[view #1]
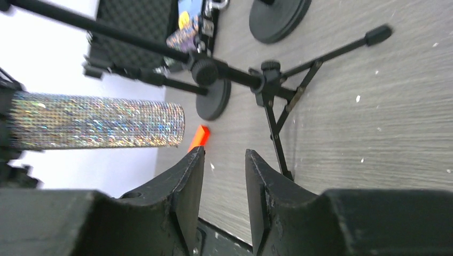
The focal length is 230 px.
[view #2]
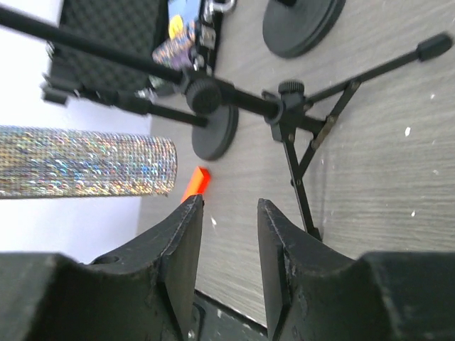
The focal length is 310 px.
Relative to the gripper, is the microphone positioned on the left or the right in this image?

Left.

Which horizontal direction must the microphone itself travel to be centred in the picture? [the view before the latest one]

Right.

